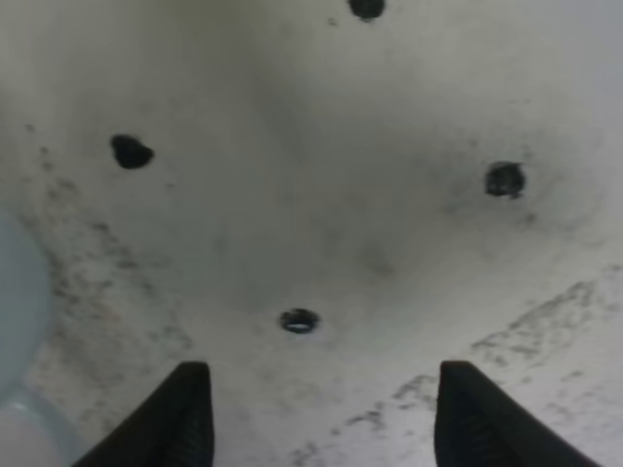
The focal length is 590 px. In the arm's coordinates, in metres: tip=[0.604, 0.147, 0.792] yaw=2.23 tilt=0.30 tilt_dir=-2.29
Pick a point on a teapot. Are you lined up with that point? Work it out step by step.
Teapot: pixel (18, 311)
Where the gripper would land: (337, 324)
Offset right in the image ≈ -0.093 m
Offset up in the image ≈ 0.004 m
Image right, in the arm's axes = (cos(yaw), sin(yaw)) = (cos(2.23), sin(2.23)) = (-0.612, 0.790)
Image up, in the arm's axes = (-sin(yaw), cos(yaw)) = (-0.790, -0.612)
Move = offset right * image right + offset up * image up = -0.093 * (-0.612, 0.790) + 0.004 * (-0.790, -0.612) = (0.054, -0.076) m
Target = tip + move = (0.604, 0.147) + (0.054, -0.076) = (0.658, 0.071) m
Length of the move = sqrt(0.054^2 + (-0.076)^2) = 0.093 m
Lined up (within 0.02 m)? 0.093 >= 0.02, so no
